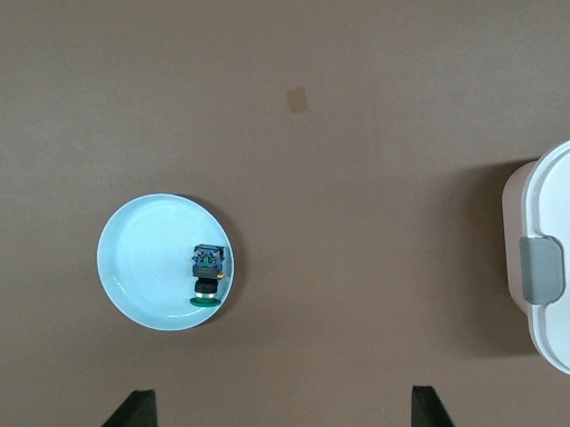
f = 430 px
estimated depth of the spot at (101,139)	23.3 in
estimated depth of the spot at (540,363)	21.2 in
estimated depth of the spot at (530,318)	15.8 in
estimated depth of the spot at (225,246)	22.7 in
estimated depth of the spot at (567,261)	15.0 in
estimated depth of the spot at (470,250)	21.3 in
